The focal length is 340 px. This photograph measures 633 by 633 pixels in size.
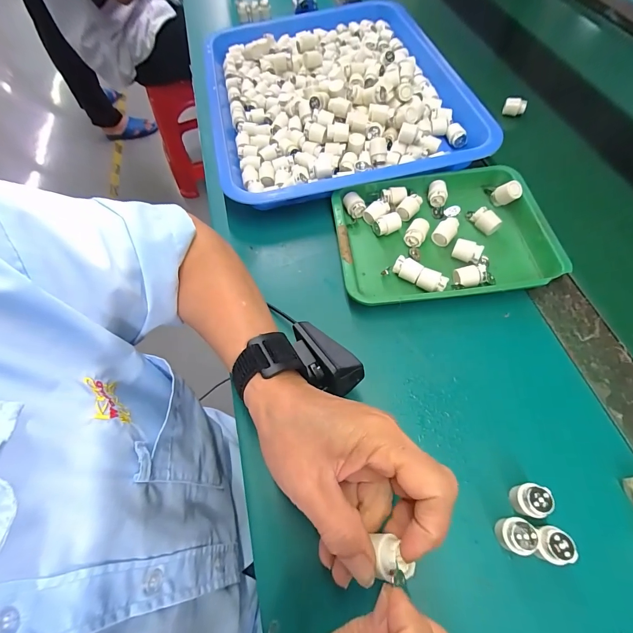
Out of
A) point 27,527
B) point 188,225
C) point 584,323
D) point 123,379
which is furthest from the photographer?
point 584,323

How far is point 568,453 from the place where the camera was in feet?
0.893

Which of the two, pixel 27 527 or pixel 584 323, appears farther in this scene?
pixel 584 323

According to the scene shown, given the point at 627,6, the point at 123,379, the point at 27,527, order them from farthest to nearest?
the point at 627,6, the point at 123,379, the point at 27,527

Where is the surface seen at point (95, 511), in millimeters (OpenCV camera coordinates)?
(-123, 108, 187)

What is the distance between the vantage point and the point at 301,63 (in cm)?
52.3

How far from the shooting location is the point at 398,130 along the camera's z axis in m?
0.433

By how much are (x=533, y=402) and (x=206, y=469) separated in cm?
29.4

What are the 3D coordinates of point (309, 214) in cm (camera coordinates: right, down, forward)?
(-0.9, -12.4, 41.0)

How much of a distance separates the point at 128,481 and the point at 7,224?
0.536 ft

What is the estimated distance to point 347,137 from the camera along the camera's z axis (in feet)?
1.392

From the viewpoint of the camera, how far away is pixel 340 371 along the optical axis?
24.7 cm

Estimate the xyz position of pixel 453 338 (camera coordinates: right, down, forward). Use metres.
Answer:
(0.131, 0.021, 0.321)

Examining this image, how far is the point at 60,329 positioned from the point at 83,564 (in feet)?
0.423

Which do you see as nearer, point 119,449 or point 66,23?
point 119,449

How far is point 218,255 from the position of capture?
0.293 meters

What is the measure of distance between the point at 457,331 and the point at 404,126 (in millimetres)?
259

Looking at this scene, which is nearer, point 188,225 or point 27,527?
point 27,527

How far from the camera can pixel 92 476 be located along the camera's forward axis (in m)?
0.194

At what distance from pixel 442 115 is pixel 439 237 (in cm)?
21.0

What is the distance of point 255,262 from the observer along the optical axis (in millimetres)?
381

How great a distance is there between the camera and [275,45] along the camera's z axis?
55.9 centimetres

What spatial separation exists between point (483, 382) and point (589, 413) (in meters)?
0.086
